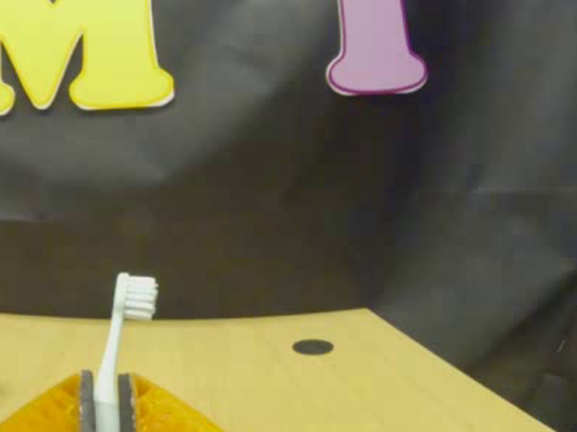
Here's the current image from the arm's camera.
Question: How far is the surface at (363, 307) from me, looking through this camera (centimetres)?
Answer: 76.2

Question: How far is the surface at (391, 406) from me, looking through this camera (centimetres)?
Answer: 44.8

Question: How far is the surface at (102, 61) from me, looking through this camera (centimetres)?
Answer: 59.9

Question: How far is the surface at (256, 245) from me, looking through this camera (centimetres)?
Answer: 68.8

Question: How far is the surface at (453, 285) from me, looking through this camera (centimetres)?
Answer: 72.5

Question: How far is the surface at (309, 189) from me, looking through this camera (centimetres)?
Answer: 67.6

Question: Estimate the distance that separates the surface at (453, 285) and the surface at (83, 353). Give it in centimetres.
Answer: 55.0

Question: how far away is the surface at (102, 61) from the surface at (256, 245)
Give it in centimetres.
Answer: 37.0

